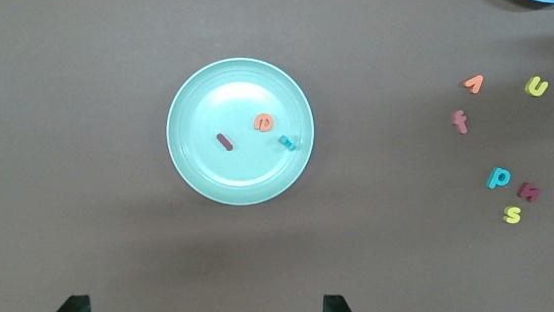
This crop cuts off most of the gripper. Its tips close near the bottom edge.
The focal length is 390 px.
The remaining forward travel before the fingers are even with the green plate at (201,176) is 0.378 metres.
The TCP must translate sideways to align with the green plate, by 0.034 metres to the left.
